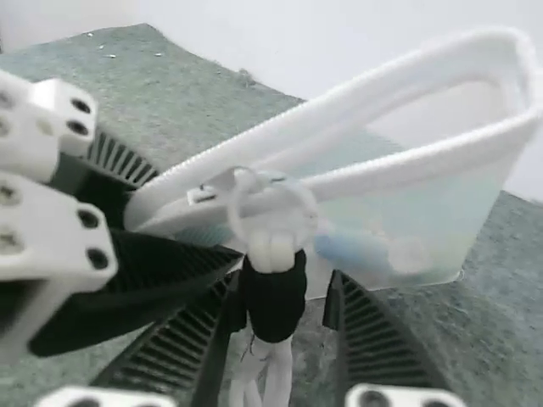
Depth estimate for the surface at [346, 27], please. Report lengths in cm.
47.2
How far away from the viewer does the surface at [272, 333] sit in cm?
12.2
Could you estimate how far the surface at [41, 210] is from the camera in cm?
8.2
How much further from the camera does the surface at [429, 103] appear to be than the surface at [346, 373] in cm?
37.4
